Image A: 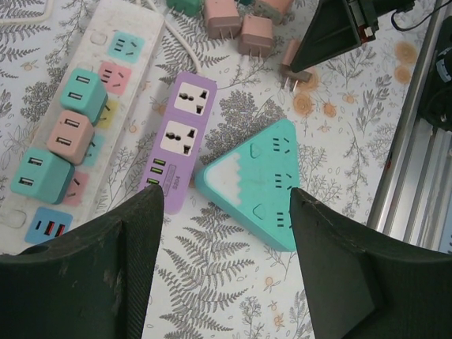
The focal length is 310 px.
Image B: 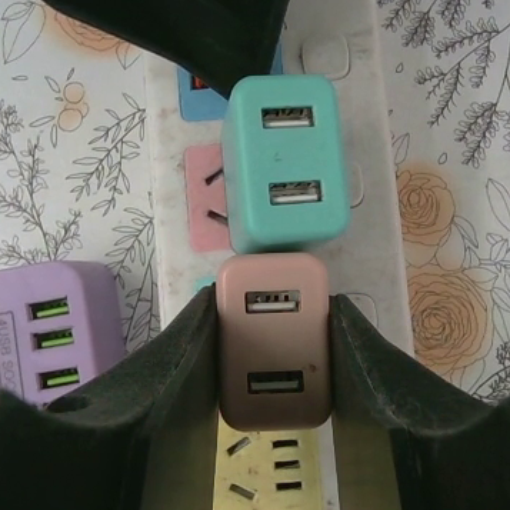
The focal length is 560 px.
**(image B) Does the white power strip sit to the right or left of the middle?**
Right

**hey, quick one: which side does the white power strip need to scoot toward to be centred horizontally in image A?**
Right

